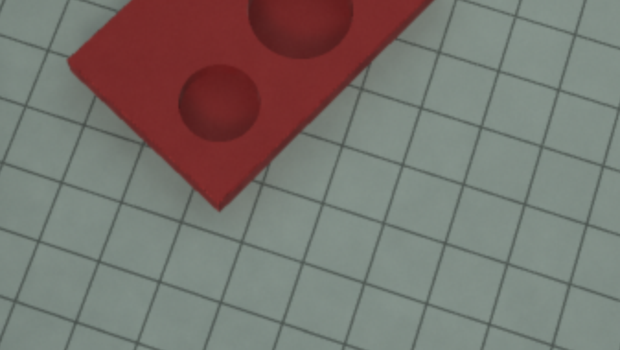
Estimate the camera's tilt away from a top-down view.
Roughly 17 degrees
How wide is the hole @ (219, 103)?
Roughly 22mm
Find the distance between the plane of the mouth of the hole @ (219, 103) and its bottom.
Roughly 6mm
